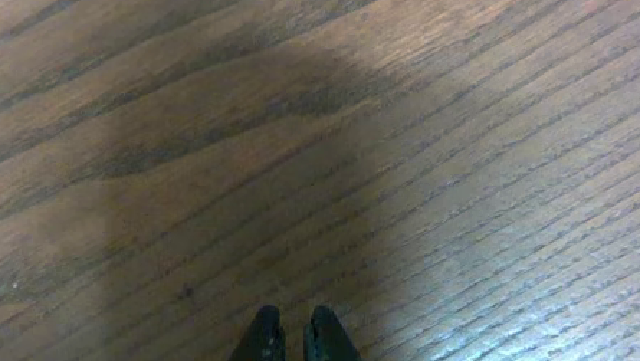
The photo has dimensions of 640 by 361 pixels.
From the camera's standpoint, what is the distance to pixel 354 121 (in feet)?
0.359

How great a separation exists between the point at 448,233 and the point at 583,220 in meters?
0.030

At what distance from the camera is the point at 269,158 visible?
4.33 inches

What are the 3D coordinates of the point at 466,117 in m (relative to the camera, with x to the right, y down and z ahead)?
(0.033, -0.015, 0.109)

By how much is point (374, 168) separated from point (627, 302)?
6.3 cm

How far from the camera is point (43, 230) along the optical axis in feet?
0.365

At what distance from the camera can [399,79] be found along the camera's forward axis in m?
0.109

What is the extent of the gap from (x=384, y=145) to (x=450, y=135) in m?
0.015

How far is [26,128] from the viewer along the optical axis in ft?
0.364

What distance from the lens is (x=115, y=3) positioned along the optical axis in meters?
0.110

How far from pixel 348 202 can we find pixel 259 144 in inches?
0.98

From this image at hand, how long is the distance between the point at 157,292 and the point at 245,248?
2.4 centimetres

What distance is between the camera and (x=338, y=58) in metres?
0.109

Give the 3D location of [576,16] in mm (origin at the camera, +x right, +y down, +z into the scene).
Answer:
(58, -37, 108)

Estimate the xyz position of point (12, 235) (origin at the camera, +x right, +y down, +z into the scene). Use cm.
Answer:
(-7.7, 1.4, 11.1)

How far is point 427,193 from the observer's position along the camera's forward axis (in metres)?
0.109

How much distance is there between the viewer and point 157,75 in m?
0.110

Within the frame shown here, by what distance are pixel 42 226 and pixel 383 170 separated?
8.4 cm
